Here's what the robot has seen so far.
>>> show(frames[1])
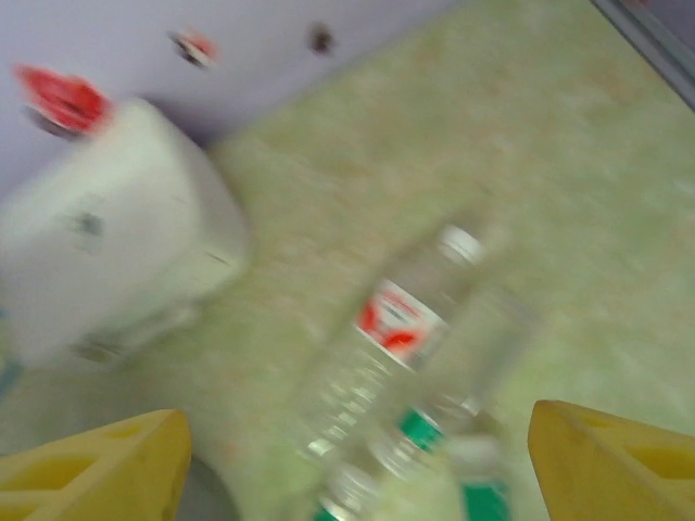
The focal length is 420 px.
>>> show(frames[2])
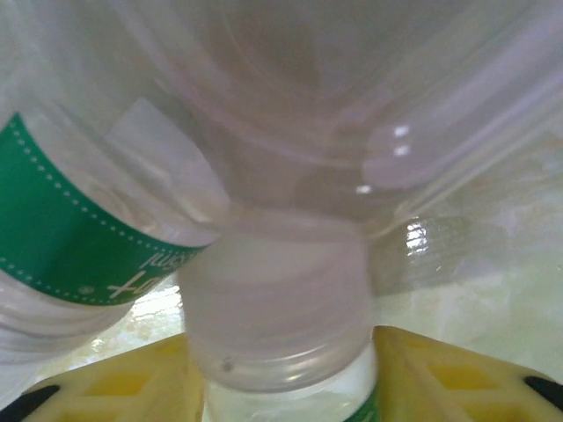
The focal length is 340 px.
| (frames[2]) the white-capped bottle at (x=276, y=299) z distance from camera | 3.1 inches. |
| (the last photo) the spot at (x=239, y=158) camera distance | 3.5 inches. |
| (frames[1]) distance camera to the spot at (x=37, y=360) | 16.0 inches. |
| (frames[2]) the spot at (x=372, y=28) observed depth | 3.0 inches. |
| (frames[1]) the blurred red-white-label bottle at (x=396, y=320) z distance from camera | 13.2 inches. |
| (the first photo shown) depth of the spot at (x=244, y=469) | 15.8 inches. |
